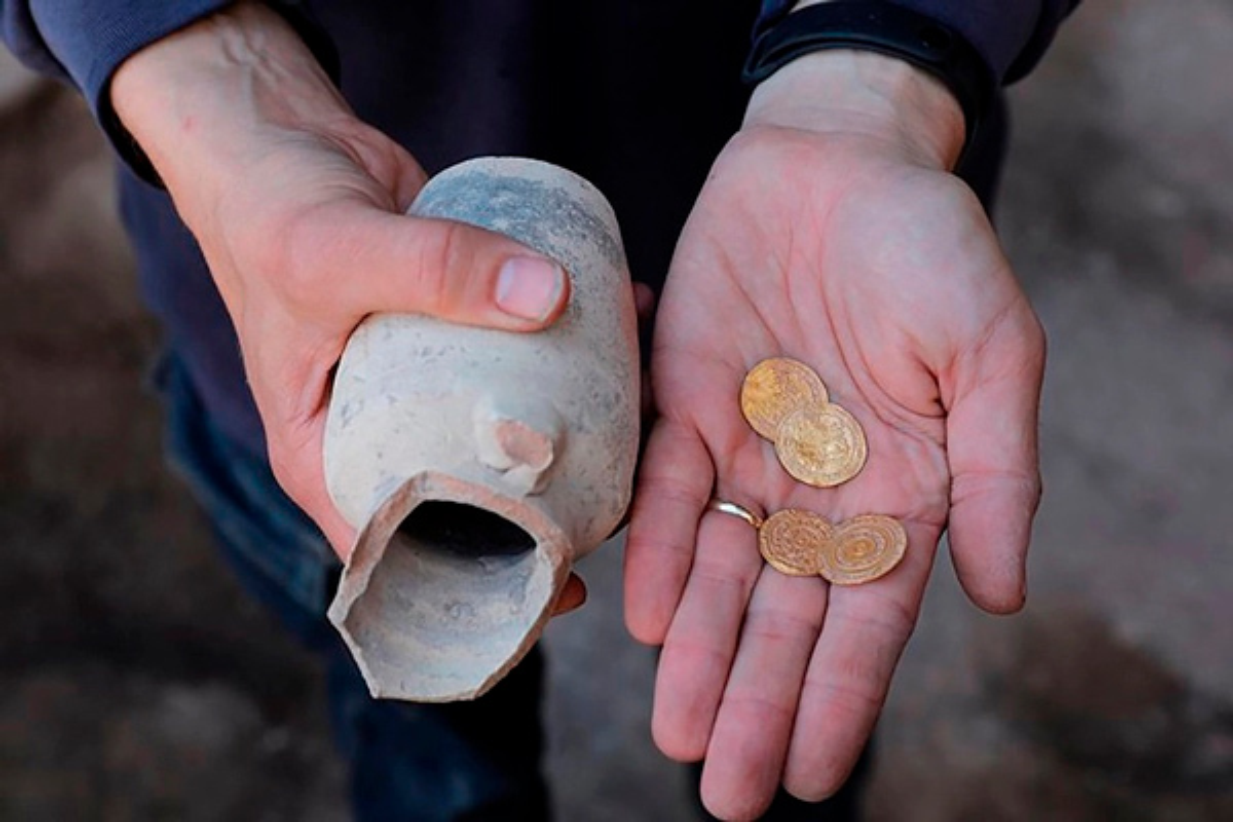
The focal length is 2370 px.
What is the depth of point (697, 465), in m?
0.588
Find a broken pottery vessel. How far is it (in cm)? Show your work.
Pixel: (481, 446)
Edge pixels: (412, 697), (564, 171)
Size in pixels = sqrt((564 - 412)^2 + (697 - 171)^2) = 548 px
Physical size: about 12.5 cm
Distance = focal length * physical size / size in pixels = 2370 * 12.5 / 548 = 54.1 cm
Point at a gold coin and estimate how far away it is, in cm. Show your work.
Pixel: (820, 444)
Edge pixels: (777, 436), (866, 455)
Size in pixels = sqrt((866 - 777)^2 + (455 - 436)^2) = 91 px
Physical size: about 2.3 cm
Distance = focal length * physical size / size in pixels = 2370 * 2.3 / 91 = 59.9 cm
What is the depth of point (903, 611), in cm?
57.2
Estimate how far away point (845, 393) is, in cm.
61.1
